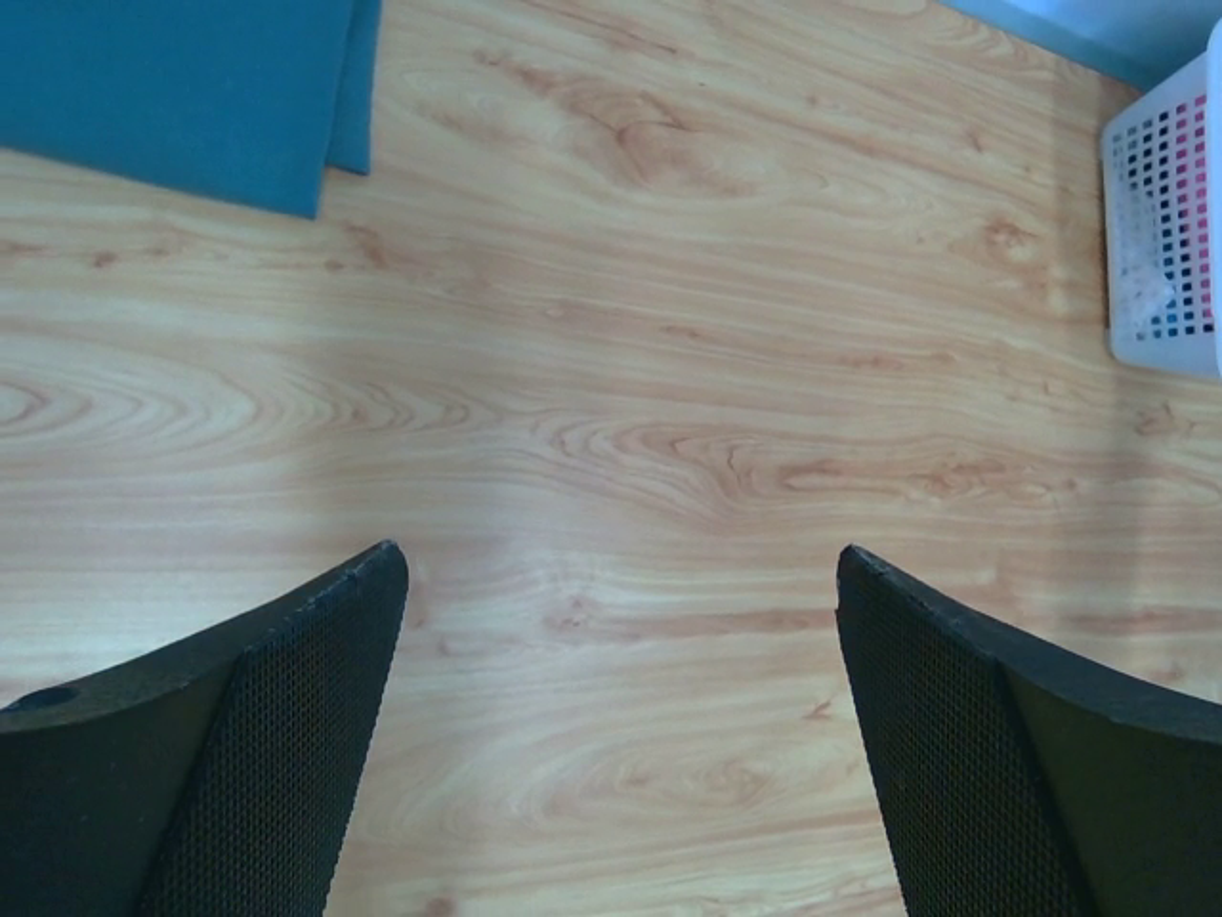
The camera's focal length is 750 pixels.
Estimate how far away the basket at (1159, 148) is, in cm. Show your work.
Actual span ≈ 20.5 cm
Edge pixels: (1160, 85), (1160, 367)
Apparent span = 367 − 85 = 282 px
Depth = focal length × actual span ÷ apparent span = 750 × 20.5 ÷ 282 = 54.5 cm
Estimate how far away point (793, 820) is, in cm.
49.4
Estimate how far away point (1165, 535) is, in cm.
65.5
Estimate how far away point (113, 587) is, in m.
0.332
